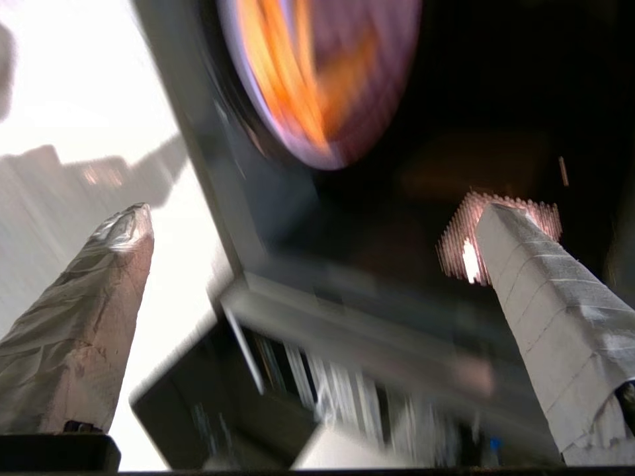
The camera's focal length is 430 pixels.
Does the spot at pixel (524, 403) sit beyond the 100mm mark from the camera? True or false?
True
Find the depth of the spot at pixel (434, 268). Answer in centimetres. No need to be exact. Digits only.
28
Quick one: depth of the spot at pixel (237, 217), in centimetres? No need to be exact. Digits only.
30
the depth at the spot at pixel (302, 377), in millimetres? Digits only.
331
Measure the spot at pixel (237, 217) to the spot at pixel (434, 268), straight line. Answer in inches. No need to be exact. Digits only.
5
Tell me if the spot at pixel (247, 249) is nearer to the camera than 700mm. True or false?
True
